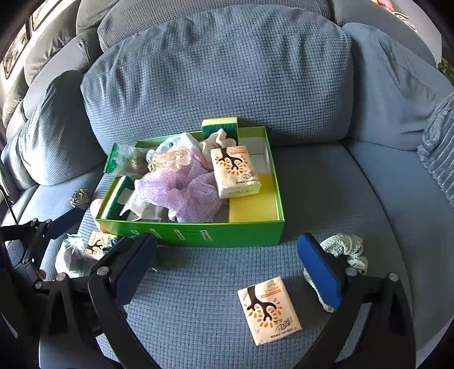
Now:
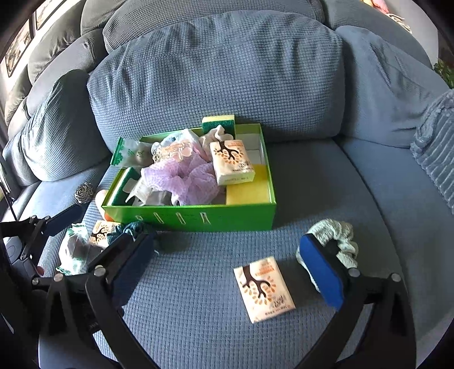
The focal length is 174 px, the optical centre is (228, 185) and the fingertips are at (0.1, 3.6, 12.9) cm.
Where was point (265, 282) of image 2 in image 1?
[271, 304]
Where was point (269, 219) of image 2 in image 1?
[276, 235]
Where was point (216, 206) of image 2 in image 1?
[217, 224]
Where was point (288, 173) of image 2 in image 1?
[295, 180]
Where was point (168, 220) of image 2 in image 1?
[166, 236]
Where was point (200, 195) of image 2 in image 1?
[199, 209]
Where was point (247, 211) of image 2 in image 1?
[252, 228]
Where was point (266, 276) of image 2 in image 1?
[273, 298]
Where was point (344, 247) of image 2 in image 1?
[353, 263]
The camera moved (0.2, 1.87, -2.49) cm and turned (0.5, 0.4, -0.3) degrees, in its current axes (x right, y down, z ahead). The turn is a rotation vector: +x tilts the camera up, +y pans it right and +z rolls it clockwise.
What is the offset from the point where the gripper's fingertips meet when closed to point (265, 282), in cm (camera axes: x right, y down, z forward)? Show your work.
Same point in image 1: (271, 304)
Lens distortion: too large to triangulate
Depth by eye ≈ 17.7 cm
Right of the camera ≈ 4.4 cm
Down from the camera ≈ 11.3 cm
Offset = (right, down, depth) - fingertips = (4.4, 11.3, 17.7) - (0.1, 3.6, 12.9) = (4.3, 7.7, 4.8) cm
Would closing now pinch that exact spot? no
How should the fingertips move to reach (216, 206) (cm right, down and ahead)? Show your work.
Same point in image 1: (217, 224)
Lens distortion: small
Without the rotation = (217, 224) rotated by (-0.5, -0.4, 0.3) degrees = (216, 226)
Parallax in y = 226 - 206 = 20 px
Pixels from centre = 226 - 185 = 41 px
Depth = (focal length × move down - pixels from centre × move ahead) / parallax = (174 × 1.87 - 41 × (-2.49)) / 20 = (325.38 - (-102.09)) / 20 = 427.47 / 20 = 21.4 cm
Right of the camera = (x - centre x) × depth / focal length = (216 - 228) × 21.4 / 174 = -1.5 cm
Down from the camera = (y - centre y) × depth / focal length = (206 - 185) × 21.4 / 174 = 2.6 cm
Offset = (right, down, depth) - fingertips = (-1.5, 2.6, 21.4) - (0.1, 3.6, 12.9) = (-1.6, -1.0, 8.5) cm
Would closing now pinch that exact spot? no
